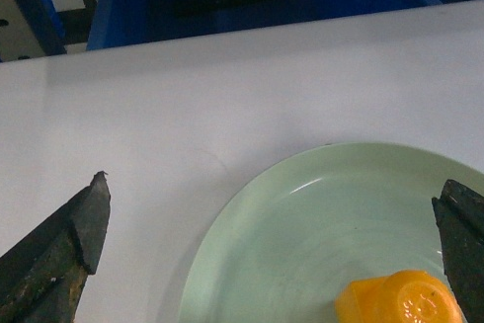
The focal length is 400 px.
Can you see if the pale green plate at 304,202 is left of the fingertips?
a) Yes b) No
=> b
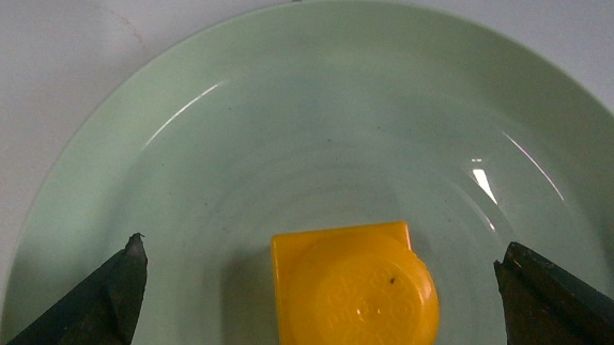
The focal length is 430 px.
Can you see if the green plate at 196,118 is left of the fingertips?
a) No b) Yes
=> b
